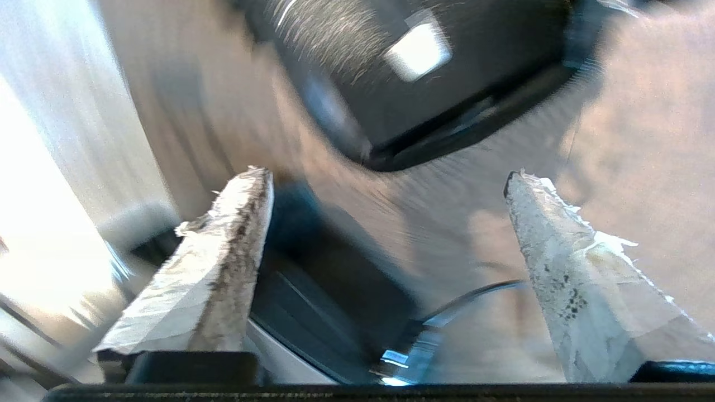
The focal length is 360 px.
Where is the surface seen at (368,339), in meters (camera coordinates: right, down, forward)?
(0.011, 0.155, 0.411)

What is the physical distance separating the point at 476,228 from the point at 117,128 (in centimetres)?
69.8

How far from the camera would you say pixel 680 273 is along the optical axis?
1.153 ft

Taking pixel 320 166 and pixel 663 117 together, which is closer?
pixel 663 117

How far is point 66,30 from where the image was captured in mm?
626

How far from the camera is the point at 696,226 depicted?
324mm

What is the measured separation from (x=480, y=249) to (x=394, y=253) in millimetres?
127

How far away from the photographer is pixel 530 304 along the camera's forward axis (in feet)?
1.51

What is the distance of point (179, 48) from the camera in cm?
52.5

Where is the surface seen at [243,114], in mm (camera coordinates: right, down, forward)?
(-170, -131, 532)

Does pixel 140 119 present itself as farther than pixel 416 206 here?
Yes

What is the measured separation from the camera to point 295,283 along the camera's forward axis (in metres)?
0.38

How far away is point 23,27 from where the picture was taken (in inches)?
27.00

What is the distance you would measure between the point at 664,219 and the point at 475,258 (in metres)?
0.20

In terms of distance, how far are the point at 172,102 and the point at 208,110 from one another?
0.09 meters

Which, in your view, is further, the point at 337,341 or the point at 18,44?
the point at 18,44

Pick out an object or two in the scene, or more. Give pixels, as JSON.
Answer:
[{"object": "bag", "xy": [447, 140]}]

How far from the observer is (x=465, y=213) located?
43.6cm
